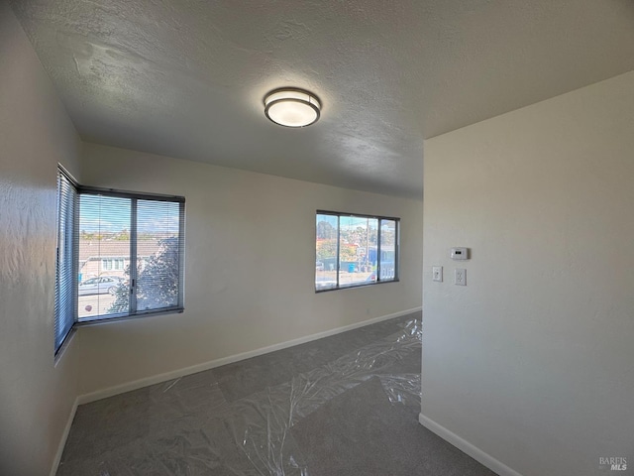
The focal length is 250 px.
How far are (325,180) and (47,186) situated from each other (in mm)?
2969

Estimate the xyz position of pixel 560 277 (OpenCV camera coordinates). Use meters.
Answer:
(1.44, 0.23, 1.50)

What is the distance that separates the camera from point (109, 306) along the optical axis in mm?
2525

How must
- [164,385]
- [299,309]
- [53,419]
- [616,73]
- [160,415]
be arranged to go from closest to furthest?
[616,73] < [53,419] < [160,415] < [164,385] < [299,309]

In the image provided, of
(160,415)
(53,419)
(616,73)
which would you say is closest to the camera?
(616,73)

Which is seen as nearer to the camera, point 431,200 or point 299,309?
point 431,200

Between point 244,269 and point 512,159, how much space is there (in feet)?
9.61

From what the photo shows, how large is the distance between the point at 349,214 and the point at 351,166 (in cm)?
146

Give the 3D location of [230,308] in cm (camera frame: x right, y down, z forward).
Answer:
(-109, 89, 320)

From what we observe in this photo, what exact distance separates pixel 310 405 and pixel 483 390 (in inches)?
57.1

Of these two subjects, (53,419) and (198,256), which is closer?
(53,419)

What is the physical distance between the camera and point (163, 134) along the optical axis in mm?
2160

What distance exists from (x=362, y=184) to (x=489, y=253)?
2535mm

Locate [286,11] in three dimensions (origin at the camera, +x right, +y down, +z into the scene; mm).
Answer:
(-118, -881, 987)

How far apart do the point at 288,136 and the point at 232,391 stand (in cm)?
253

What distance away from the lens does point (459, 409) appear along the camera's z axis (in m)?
1.92

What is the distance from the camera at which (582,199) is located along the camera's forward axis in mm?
1422

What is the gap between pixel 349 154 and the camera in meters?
2.64

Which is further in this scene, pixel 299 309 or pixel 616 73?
pixel 299 309

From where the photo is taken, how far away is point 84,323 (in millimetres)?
2375

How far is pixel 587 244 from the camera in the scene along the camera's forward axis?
1.40m

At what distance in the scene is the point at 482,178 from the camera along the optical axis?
184 centimetres

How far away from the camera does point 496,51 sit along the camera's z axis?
1.17 meters
